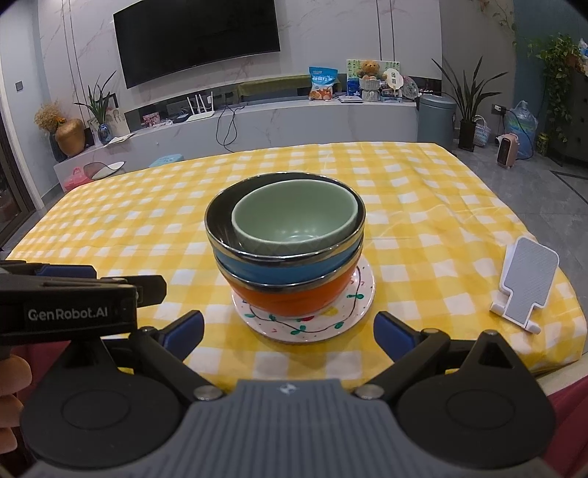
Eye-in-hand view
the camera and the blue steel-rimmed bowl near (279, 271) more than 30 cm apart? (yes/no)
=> No.
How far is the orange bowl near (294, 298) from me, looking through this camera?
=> 18.4 cm.
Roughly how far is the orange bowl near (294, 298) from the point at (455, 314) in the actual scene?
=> 17.7 cm.
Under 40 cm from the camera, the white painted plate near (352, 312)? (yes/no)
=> Yes.
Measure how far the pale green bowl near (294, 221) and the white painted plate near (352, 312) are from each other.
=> 9.9 cm.
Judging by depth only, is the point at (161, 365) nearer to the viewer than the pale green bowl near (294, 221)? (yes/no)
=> Yes.
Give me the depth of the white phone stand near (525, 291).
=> 21.0 cm.
